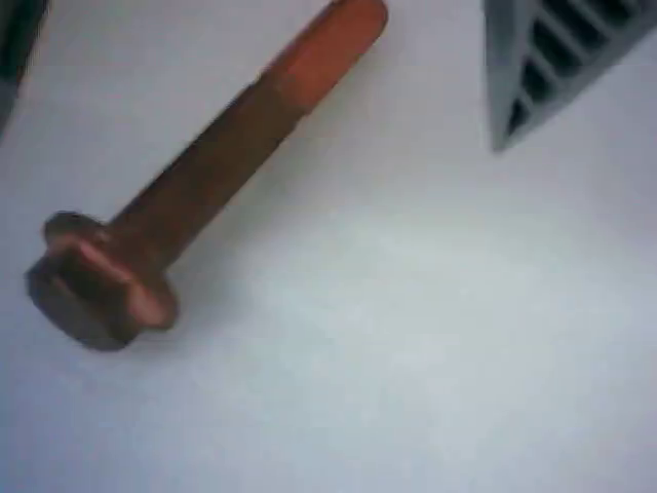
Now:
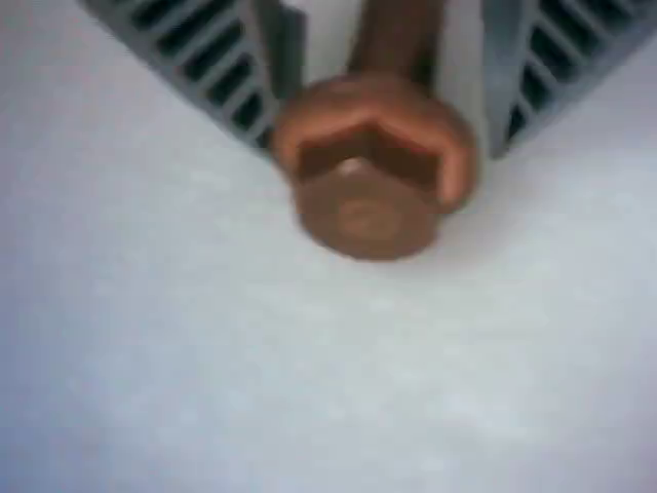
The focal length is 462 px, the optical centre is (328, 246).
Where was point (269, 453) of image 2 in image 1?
[294, 348]
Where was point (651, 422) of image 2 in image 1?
[644, 375]
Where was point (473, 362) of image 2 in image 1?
[485, 288]
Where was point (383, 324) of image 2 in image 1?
[410, 240]
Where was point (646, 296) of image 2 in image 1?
[649, 246]
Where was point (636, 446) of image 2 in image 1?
[628, 398]
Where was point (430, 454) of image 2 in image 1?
[435, 373]
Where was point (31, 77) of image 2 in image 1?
out of view
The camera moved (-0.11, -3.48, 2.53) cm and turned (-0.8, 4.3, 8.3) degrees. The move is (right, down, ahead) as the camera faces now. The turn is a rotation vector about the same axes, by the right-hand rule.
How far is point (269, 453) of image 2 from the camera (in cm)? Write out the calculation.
In image 1: (294, 348)
Lens distortion: small
Corrected for the turn = (294, 348) rotated by (0.8, -4.3, -8.3) degrees = (274, 348)
Parallax in y = 348 - 453 = -105 px
Pixels from centre = 348 - 246 = 102 px
Depth = (focal length × move down - pixels from centre × move ahead) / parallax = (462 × (-3.48) - 102 × 2.53) / (-105) = (-1607.76 - 258.06) / (-105) = -1865.82 / (-105) = 17.8 cm
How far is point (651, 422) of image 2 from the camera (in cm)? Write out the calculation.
In image 1: (644, 375)
Lens distortion: small
Corrected for the turn = (644, 375) rotated by (0.8, -4.3, -8.3) degrees = (609, 320)
Parallax in y = 320 - 422 = -102 px
Pixels from centre = 320 - 246 = 74 px
Depth = (focal length × move down - pixels from centre × move ahead) / parallax = (462 × (-3.48) - 74 × 2.53) / (-102) = (-1607.76 - 187.22) / (-102) = -1794.98 / (-102) = 17.6 cm
